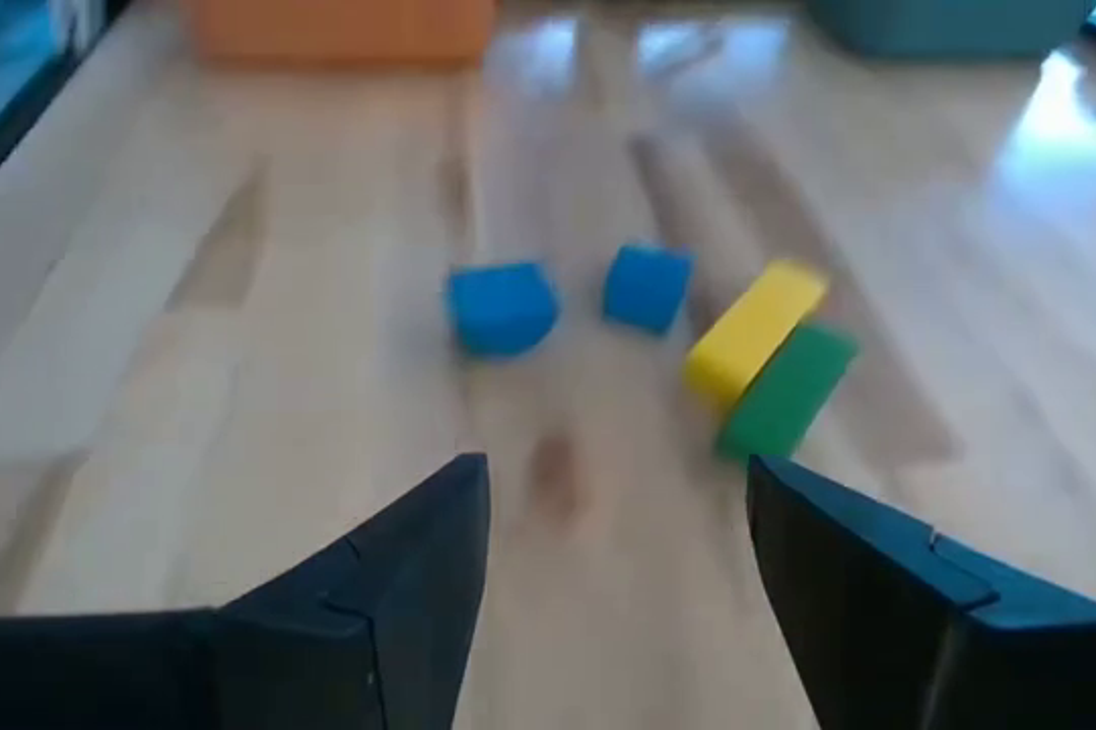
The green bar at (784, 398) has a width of 2.5 cm.
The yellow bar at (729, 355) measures 2.3 cm across.
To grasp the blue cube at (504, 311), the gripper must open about 3.9 cm.
